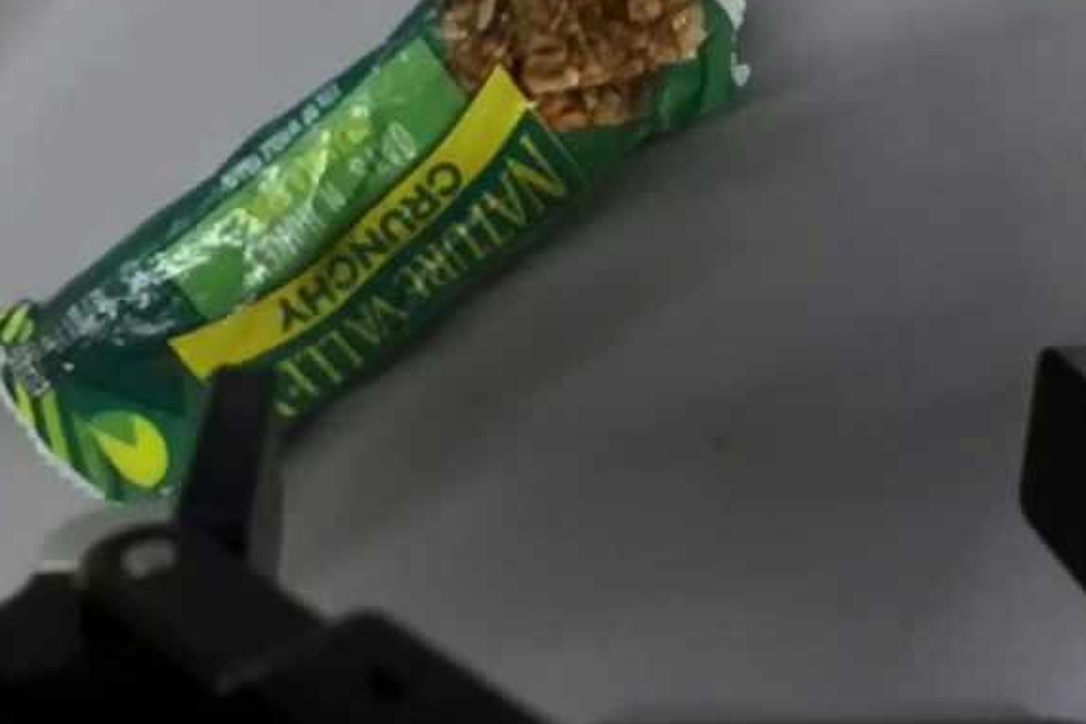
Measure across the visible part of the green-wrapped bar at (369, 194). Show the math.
Physical size ~ 3.9 cm
Opposite edges: (299, 101), (451, 302)
Size in pixels = sqrt((451 - 299)**2 + (302 - 101)**2) = 252 px
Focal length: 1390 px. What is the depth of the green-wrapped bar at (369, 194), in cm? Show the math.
Depth = focal length * physical size / size in pixels = 1390 * 3.9 / 252 = 21.5 cm
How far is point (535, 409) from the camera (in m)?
0.248
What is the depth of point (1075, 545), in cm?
14.8
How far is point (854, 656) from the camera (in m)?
0.263
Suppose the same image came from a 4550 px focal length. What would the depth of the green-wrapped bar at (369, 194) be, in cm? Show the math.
Depth = focal length * physical size / size in pixels = 4550 * 3.9 / 252 = 70.4 cm
